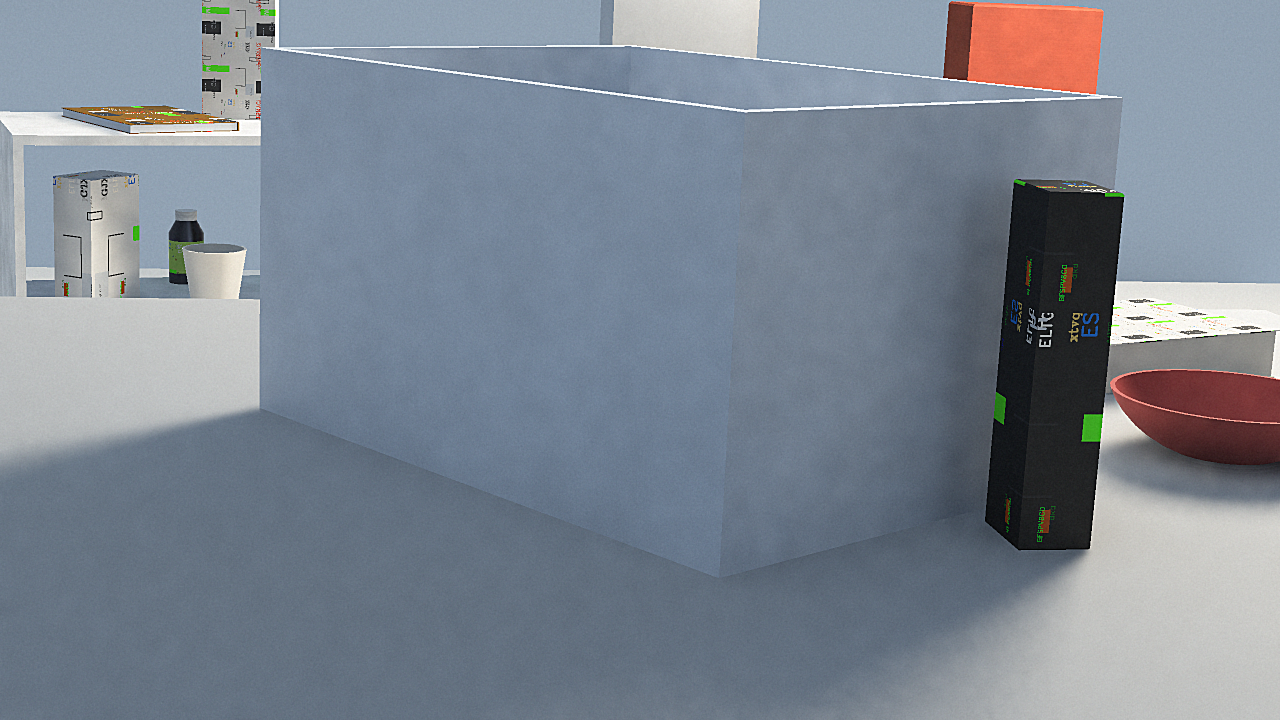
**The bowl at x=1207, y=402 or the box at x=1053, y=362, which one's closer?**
the box

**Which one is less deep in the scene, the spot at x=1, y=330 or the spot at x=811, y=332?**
the spot at x=811, y=332

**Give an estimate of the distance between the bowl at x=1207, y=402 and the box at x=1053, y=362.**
33.6 cm

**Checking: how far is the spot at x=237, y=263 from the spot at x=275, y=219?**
143.3 cm

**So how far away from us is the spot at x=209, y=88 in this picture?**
270.7 cm

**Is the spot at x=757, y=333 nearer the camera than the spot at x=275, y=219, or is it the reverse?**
the spot at x=757, y=333

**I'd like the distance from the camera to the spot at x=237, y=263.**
258.2 cm

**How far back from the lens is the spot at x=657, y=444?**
95.8 cm

